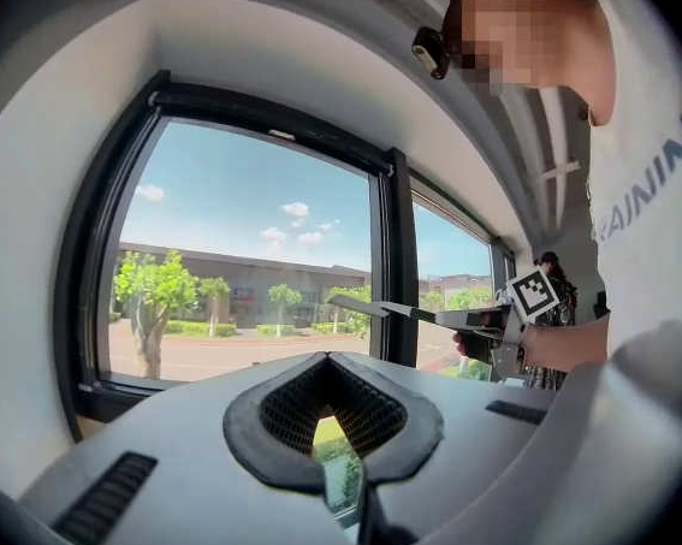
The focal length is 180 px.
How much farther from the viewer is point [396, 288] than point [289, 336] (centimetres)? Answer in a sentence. Point [396, 288] is more remote from the camera than point [289, 336] by 12.2 cm.
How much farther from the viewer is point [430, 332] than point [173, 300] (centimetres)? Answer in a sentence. Point [430, 332] is more remote from the camera than point [173, 300] by 49.8 cm.
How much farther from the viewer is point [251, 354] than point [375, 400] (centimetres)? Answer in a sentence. Point [251, 354] is more remote from the camera than point [375, 400] by 35.7 cm.
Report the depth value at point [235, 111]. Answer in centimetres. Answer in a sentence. The distance between the lens and point [235, 111] is 34.3 cm.
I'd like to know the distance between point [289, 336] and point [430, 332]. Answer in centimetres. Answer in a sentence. Between point [289, 336] and point [430, 332], the distance is 68.3 cm.
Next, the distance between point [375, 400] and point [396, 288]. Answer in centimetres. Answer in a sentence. Measured point to point, point [375, 400] and point [396, 288] are 56.6 cm apart.
